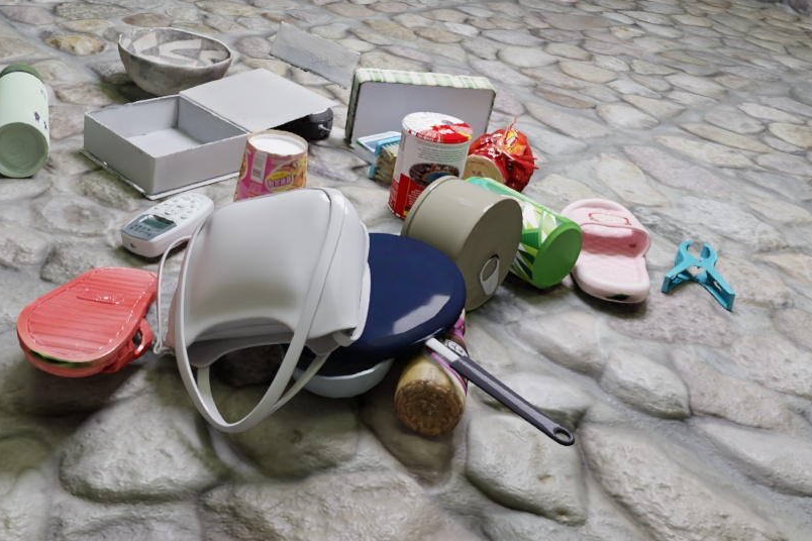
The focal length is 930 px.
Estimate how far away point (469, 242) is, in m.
0.945
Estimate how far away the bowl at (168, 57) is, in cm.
143.4
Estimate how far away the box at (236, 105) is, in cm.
126.4
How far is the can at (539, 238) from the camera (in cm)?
106.6
